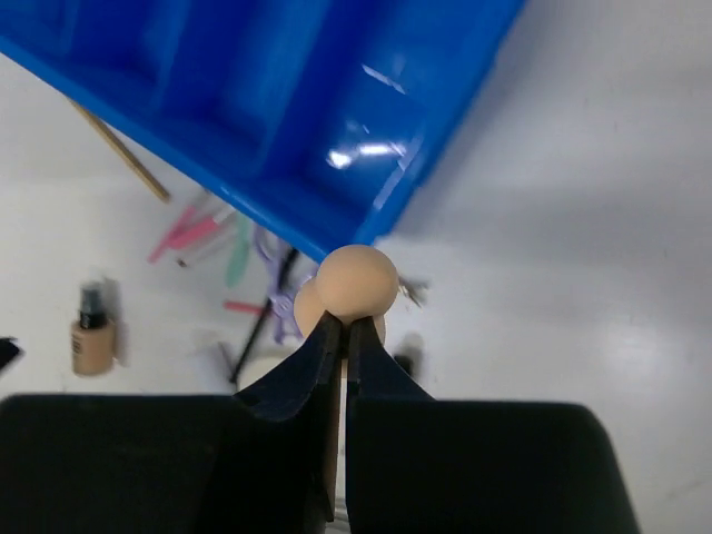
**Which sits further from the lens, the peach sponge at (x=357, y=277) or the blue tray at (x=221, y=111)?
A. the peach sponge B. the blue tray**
B

